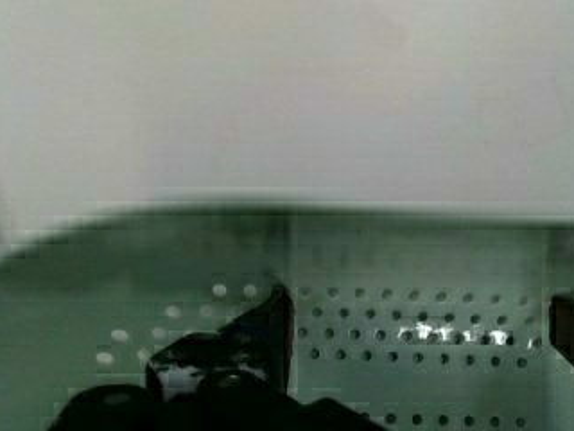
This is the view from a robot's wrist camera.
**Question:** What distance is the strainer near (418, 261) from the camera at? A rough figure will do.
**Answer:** 18 centimeters.

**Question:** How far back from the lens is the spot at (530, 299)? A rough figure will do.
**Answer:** 18 centimeters.

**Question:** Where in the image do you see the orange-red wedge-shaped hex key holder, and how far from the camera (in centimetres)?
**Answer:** No orange-red wedge-shaped hex key holder in view.

